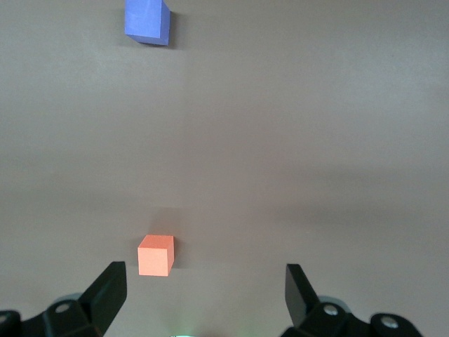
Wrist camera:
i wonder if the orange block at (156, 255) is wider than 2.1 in yes
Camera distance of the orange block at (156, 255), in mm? 548 mm
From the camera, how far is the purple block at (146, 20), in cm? 44.3 cm
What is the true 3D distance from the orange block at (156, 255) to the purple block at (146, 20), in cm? 43.2 cm
